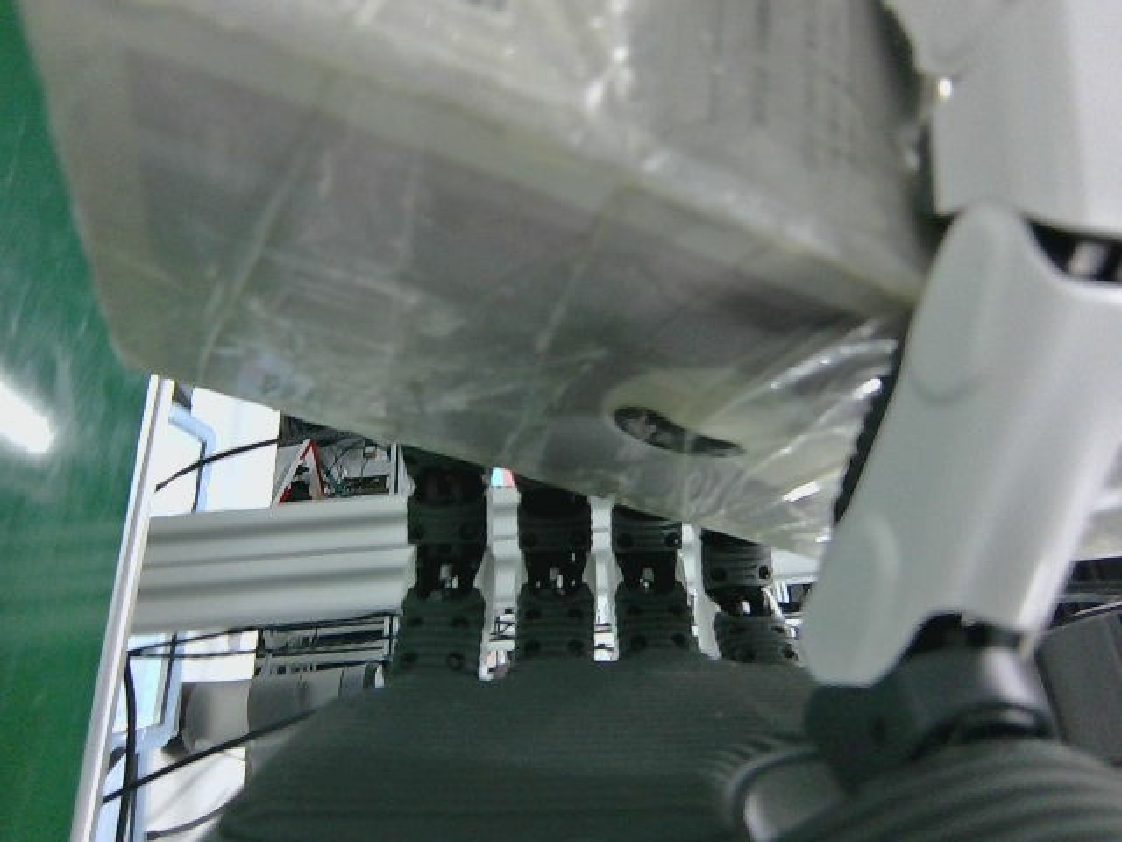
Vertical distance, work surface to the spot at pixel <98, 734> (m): 0.000
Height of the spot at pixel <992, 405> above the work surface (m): 0.200
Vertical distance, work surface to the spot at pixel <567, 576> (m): 0.166
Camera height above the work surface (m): 0.167
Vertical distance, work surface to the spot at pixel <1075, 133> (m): 0.207
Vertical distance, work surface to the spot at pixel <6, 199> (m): 0.000
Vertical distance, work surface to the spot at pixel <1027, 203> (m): 0.204
